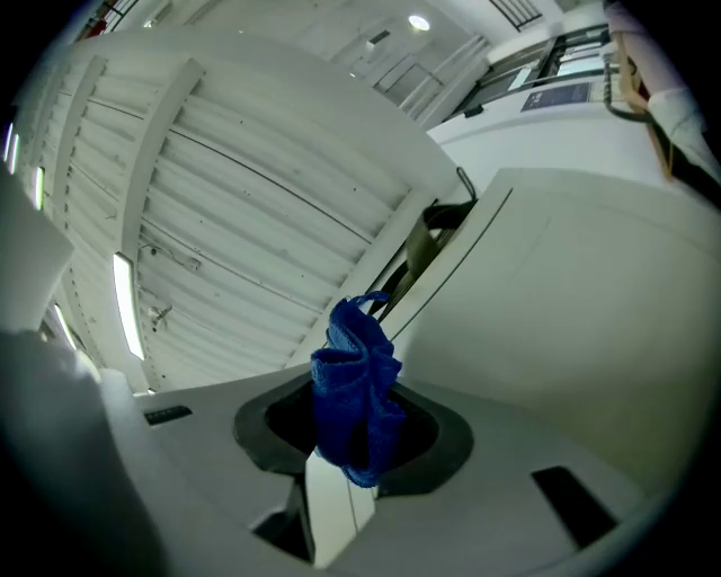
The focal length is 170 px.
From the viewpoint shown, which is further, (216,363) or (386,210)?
(216,363)

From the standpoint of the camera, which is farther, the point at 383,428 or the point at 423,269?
the point at 423,269

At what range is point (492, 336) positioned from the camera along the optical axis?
0.090 m

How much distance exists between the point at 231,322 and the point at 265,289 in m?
0.536

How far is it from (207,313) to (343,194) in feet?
5.115

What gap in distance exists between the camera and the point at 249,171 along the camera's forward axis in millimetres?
875

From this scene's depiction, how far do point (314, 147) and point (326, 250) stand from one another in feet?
2.319

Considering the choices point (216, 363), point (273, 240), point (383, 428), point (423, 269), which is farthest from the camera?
point (216, 363)

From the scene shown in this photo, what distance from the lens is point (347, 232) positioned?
3.902ft

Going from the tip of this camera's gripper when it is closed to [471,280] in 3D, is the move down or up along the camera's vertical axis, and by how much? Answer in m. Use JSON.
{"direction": "up", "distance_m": 0.057}

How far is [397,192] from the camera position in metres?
1.105

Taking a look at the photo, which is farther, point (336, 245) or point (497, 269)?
point (336, 245)

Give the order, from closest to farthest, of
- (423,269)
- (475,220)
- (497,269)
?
(497,269), (475,220), (423,269)

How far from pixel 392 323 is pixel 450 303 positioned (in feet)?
0.221

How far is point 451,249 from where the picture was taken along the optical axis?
15.2cm

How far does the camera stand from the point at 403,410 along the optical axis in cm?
7.0

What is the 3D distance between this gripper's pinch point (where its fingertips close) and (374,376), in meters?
0.029

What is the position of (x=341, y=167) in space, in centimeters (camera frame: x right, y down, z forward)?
(-10.7, -76.1, 97.6)

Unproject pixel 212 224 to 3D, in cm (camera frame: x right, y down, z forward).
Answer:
(-104.7, -42.9, 96.4)

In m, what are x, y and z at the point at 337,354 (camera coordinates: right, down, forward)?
(-0.011, 0.037, 0.086)

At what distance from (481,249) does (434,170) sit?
3.409 feet

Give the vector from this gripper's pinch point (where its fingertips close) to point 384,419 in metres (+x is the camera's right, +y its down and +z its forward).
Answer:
(0.019, 0.008, -0.042)

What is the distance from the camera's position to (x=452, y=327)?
0.389 feet

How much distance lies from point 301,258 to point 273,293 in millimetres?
385

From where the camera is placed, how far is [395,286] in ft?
0.805

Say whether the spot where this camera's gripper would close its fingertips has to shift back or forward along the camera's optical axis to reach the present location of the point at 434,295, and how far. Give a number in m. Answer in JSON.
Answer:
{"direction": "forward", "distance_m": 0.041}

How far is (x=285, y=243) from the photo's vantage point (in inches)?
45.10
